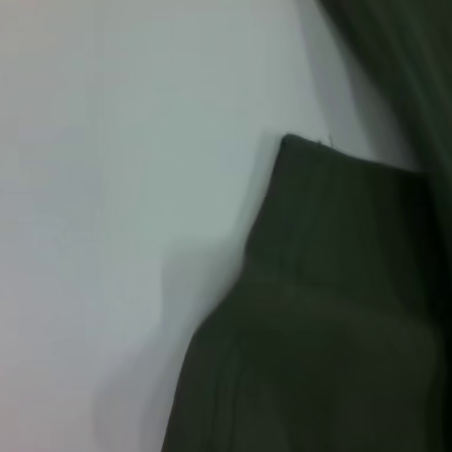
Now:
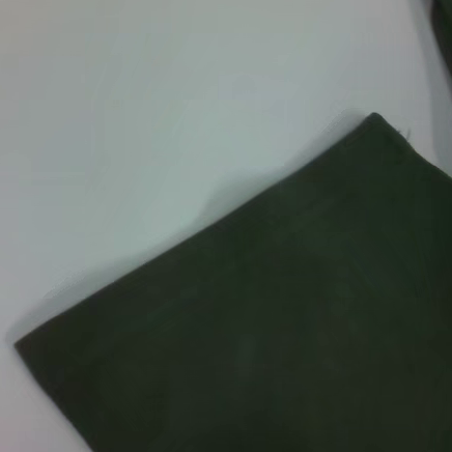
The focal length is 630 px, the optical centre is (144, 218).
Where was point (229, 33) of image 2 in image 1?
[71, 18]
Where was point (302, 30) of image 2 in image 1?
out of view
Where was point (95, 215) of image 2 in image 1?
out of view
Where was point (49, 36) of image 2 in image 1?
out of view
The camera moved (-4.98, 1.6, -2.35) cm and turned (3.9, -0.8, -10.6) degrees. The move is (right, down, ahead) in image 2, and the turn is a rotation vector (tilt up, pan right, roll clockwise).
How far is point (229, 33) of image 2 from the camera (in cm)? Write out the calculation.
Same point in image 1: (71, 18)
Lens distortion: small
With the camera's turn undone = (71, 18) rotated by (-3.9, 0.8, 10.6) degrees = (115, 55)
Disparity in x = 115 − 229 = -114 px
Pixels from centre = 115 − 144 = -29 px
Depth = (focal length × move right − pixels from centre × move ahead) / disparity = (630 × (-4.98) − (-29) × (-2.35)) / (-114) = (-3137.4 − 68.15) / (-114) = -3205.55 / (-114) = 28.1 cm
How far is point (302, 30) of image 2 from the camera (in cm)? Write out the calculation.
Same point in image 1: out of view, so can't triangulate
Estimated depth ≈ 29.4 cm
